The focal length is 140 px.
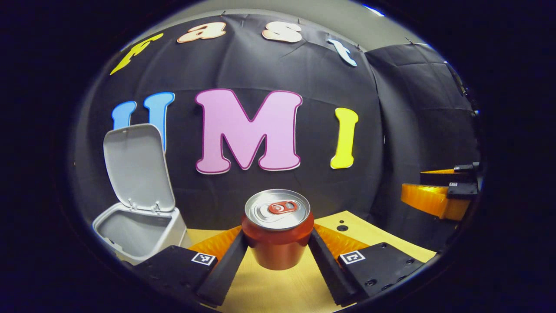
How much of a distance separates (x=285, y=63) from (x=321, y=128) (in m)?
0.328

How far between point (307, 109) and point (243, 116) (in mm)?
232

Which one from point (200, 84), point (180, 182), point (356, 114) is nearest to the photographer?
point (200, 84)

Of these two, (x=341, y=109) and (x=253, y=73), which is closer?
(x=253, y=73)

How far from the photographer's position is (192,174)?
40.8 cm

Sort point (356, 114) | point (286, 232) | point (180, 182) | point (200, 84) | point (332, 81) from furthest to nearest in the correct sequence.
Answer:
point (356, 114) > point (332, 81) > point (180, 182) > point (200, 84) > point (286, 232)

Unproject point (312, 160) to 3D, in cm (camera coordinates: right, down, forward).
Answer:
(13.0, -0.4, 52.3)

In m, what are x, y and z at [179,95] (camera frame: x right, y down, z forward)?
(-0.331, -0.250, 0.328)

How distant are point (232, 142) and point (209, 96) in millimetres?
196

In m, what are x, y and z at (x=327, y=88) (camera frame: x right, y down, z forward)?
(0.201, -0.335, 0.473)

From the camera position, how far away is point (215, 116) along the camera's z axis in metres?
0.388

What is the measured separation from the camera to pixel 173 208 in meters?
0.211

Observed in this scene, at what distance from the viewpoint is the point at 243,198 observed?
48.9 cm

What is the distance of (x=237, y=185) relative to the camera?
0.470 meters

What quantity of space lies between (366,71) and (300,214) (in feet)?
3.023

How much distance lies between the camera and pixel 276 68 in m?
0.405

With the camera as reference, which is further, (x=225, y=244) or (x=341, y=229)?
(x=341, y=229)

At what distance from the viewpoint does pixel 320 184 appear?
0.565 metres

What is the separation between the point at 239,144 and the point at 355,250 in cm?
42.9

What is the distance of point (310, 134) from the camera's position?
0.496 m

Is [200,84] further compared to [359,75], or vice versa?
[359,75]

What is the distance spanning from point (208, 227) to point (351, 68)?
1117 mm

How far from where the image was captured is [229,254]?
0.074 m
